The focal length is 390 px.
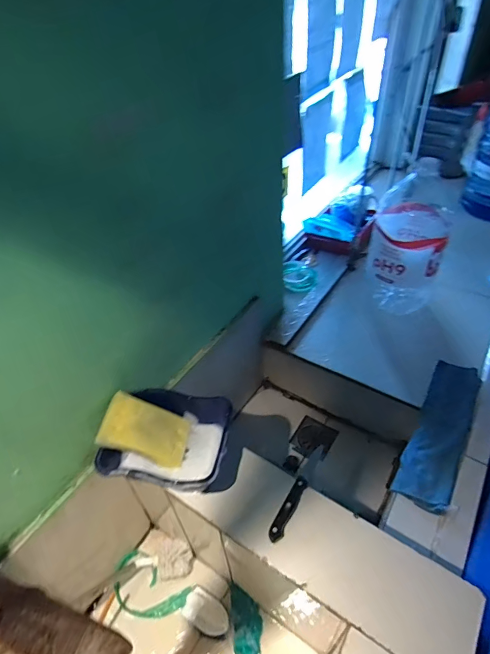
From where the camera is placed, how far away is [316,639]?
786mm

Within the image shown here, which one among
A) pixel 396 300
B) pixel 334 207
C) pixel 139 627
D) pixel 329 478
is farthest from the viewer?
pixel 334 207

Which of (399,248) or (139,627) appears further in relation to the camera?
(399,248)

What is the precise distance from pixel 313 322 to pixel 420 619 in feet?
2.598

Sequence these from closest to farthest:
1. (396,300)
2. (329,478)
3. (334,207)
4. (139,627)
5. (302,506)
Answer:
1. (302,506)
2. (139,627)
3. (329,478)
4. (396,300)
5. (334,207)

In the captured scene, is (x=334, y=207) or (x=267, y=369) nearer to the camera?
(x=267, y=369)

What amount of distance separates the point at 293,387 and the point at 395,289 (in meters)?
0.464

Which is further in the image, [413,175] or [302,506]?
[413,175]

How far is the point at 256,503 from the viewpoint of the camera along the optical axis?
2.114ft

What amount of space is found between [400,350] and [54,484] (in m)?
0.915

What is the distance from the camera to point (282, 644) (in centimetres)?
78.7

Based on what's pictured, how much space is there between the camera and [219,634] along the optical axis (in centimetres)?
80.3

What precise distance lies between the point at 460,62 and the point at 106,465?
2.789 metres

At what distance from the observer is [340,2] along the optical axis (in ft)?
3.779

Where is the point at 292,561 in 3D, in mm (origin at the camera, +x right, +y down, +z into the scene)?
(69, 346, 573)

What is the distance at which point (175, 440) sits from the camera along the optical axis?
0.689 metres

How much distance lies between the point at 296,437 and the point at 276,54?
0.952 m

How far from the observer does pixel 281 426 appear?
115.4 centimetres

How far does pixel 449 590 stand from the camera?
54.0 cm

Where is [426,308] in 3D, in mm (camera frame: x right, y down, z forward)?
(559, -56, 1196)

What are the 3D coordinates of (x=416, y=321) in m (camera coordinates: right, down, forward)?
(0.521, -0.016, 1.182)

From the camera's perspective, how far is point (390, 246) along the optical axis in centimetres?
105.3

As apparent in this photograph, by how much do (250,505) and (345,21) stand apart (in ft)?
4.689
